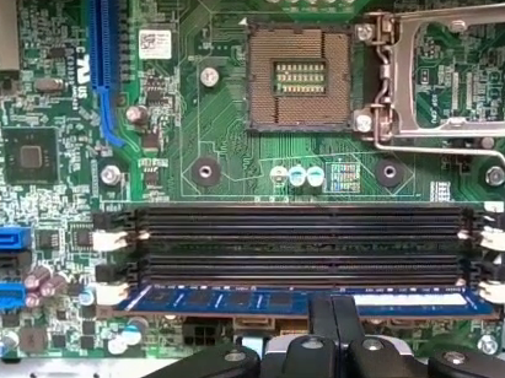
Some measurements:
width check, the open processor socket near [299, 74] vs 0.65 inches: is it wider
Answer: Yes
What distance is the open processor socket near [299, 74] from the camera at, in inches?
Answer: Roughly 7.6 inches
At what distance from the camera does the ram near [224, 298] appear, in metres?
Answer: Roughly 0.188 metres
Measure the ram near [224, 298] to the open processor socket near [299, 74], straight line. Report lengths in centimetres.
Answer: Roughly 9.3 centimetres
